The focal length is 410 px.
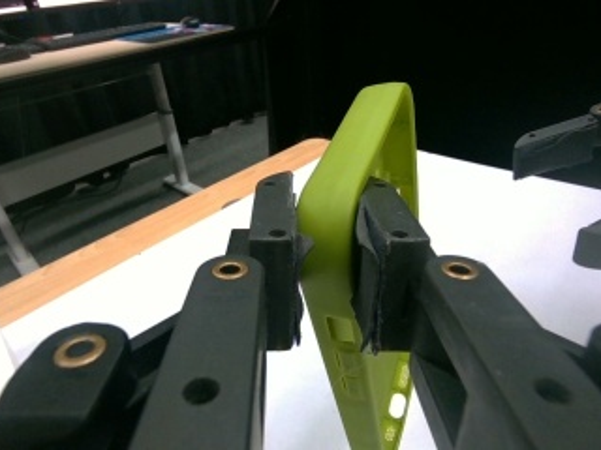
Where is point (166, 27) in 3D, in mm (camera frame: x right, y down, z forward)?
(-496, -732, 1492)

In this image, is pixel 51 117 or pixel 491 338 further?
pixel 51 117

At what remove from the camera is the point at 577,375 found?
0.053 meters

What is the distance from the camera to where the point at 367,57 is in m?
1.317

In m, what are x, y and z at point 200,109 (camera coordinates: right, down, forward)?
(-0.591, -0.679, 2.385)

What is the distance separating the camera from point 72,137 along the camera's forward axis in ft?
6.117

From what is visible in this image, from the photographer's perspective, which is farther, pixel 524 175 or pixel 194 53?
pixel 194 53

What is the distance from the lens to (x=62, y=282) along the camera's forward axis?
43.1 centimetres

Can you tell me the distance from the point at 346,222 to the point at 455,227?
36.4cm

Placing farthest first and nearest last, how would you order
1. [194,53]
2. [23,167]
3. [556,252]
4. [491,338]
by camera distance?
[23,167] > [194,53] > [556,252] > [491,338]

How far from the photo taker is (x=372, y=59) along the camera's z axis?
4.270 feet

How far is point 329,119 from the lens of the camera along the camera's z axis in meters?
1.587

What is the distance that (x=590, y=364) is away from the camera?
6.3cm

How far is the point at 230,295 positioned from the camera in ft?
0.230

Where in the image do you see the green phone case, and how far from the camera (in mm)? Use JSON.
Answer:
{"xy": [357, 188], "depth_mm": 108}

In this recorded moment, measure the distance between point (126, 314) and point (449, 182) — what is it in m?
0.398

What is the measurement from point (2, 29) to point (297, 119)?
41.14 inches

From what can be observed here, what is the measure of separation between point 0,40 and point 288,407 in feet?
5.341
